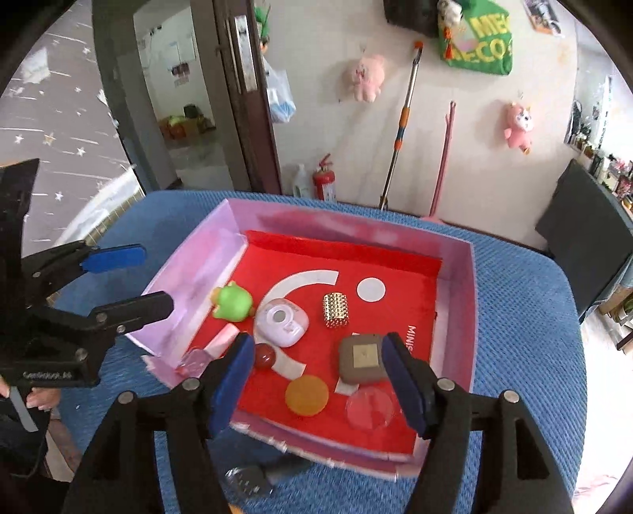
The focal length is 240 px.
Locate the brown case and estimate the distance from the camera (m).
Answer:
(363, 358), 0.206 m

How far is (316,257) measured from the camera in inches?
12.14

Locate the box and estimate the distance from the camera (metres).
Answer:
(455, 316), 0.213 metres

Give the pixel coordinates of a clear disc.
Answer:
(370, 407)

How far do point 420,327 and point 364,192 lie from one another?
1263 millimetres

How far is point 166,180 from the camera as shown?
1.92m

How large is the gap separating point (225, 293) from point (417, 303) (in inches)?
8.29

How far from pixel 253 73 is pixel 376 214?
0.52m

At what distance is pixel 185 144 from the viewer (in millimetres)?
3298

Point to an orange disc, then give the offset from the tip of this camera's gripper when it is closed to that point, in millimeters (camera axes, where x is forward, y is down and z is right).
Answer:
(307, 395), offset (62, 69, -9)

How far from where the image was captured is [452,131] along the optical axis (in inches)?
34.33

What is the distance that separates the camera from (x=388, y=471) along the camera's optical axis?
12.8cm

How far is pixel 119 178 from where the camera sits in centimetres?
53.3

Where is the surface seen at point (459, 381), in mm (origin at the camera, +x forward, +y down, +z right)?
(156, 86, 113)

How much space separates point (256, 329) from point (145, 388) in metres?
0.16

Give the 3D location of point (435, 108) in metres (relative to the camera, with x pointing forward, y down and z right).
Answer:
(0.820, -0.762, 0.544)

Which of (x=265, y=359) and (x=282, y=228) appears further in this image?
(x=282, y=228)

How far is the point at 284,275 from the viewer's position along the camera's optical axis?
29.9 centimetres

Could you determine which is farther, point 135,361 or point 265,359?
point 135,361

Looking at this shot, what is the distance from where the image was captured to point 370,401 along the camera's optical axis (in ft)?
0.64
